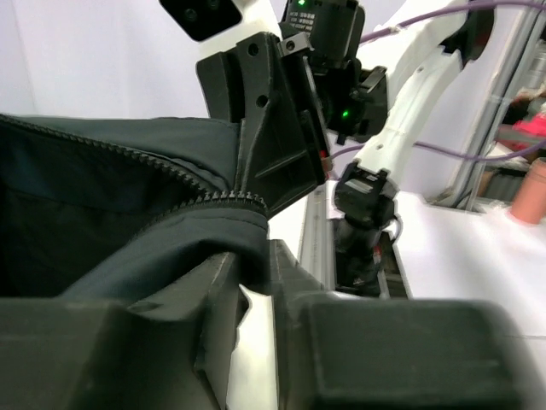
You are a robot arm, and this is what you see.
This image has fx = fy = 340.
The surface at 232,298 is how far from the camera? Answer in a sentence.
From where the picture was taken, the surface at 232,298 is about 11.1 cm away.

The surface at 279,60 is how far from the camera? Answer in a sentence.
From where the picture was taken, the surface at 279,60 is about 20.4 cm away.

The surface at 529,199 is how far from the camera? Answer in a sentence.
From where the picture was taken, the surface at 529,199 is about 73.1 cm away.

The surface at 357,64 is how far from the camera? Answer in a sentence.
From where the picture was taken, the surface at 357,64 is about 29.6 cm away.

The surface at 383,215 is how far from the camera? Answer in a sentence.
From where the picture was taken, the surface at 383,215 is about 47.3 cm away.

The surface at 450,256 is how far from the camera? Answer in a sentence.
From where the picture was taken, the surface at 450,256 is about 59.6 cm away.

